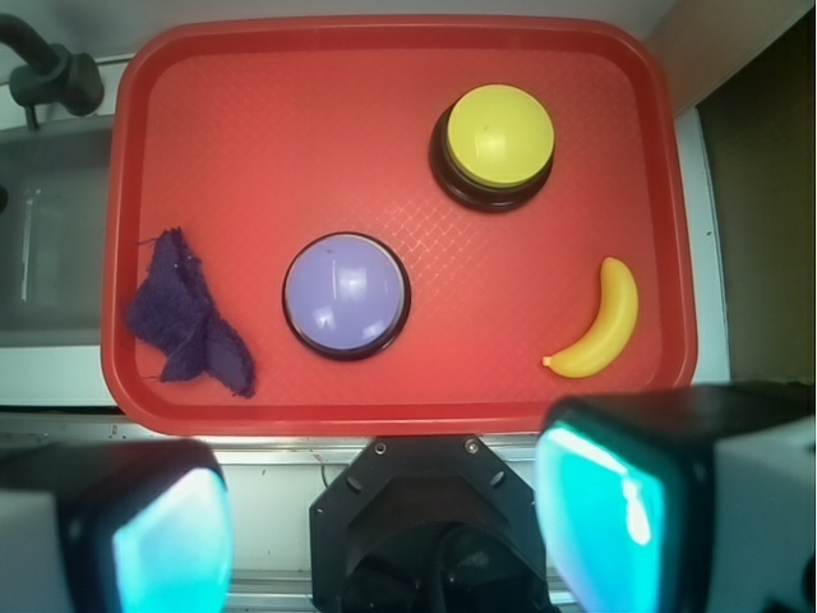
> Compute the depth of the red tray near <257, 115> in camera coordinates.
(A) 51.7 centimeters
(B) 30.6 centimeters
B
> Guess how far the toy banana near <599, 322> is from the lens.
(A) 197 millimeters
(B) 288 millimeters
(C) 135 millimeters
B
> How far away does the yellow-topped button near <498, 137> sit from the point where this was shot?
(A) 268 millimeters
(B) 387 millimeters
A
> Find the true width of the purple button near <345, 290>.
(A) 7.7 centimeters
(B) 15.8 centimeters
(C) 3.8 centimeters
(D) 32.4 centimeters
A
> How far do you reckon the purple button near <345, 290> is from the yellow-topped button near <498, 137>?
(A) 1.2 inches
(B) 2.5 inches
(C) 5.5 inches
C
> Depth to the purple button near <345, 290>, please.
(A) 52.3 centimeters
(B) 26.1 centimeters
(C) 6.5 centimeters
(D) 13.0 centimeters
B
